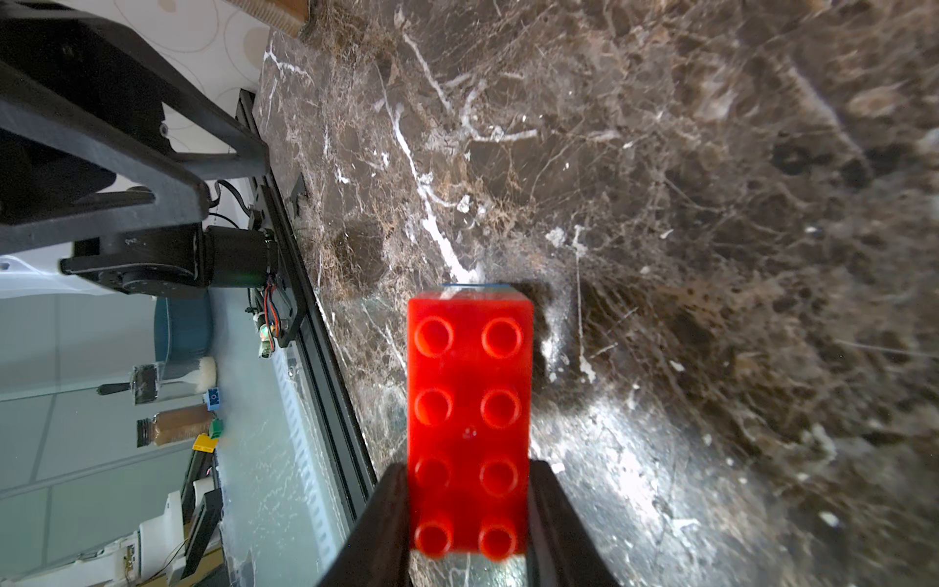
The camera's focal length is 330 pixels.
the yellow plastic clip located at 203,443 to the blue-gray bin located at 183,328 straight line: 7.8 inches.
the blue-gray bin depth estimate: 23.5 inches.
